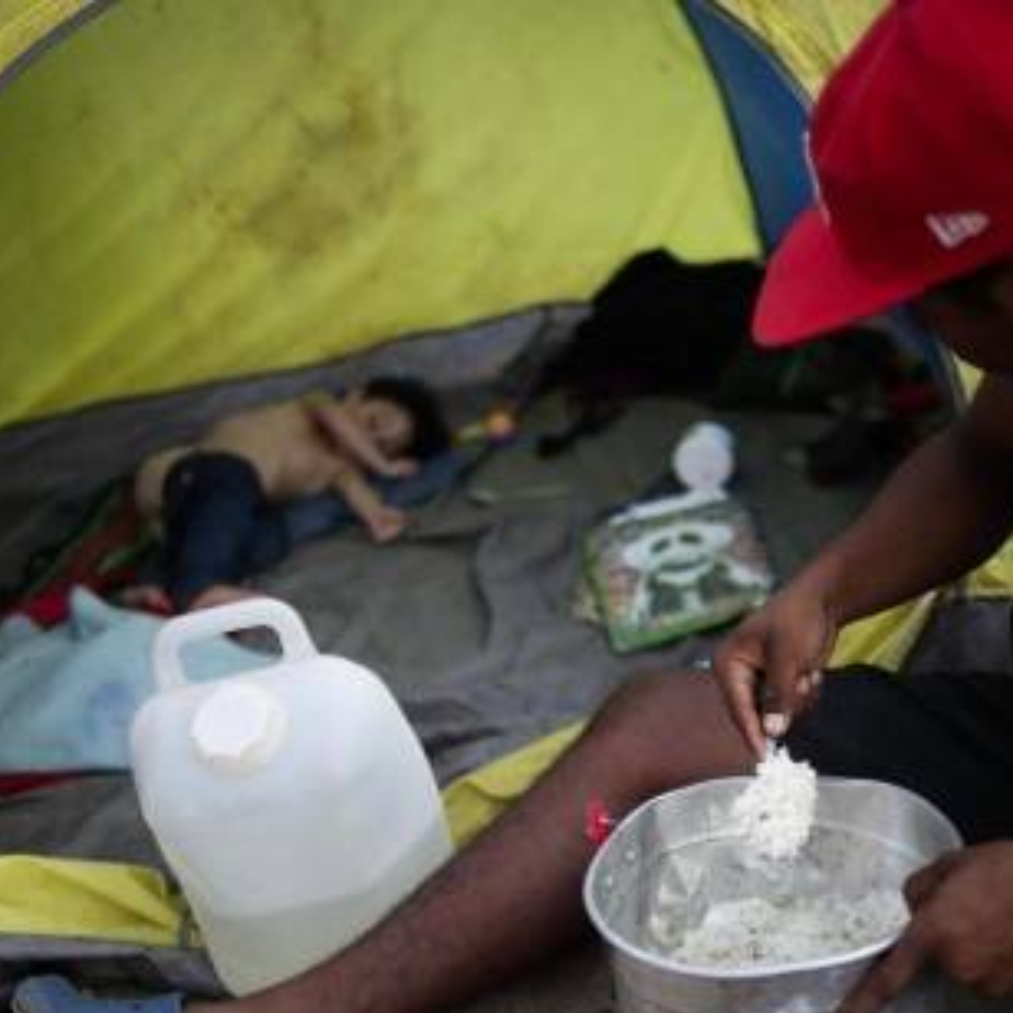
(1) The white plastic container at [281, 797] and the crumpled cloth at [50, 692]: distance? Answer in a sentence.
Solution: That's roughly 0.66 m.
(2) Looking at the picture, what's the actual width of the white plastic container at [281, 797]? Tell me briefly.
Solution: About 0.25 m across.
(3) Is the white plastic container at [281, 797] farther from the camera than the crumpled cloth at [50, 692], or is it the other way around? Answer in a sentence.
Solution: The farther one is the crumpled cloth.
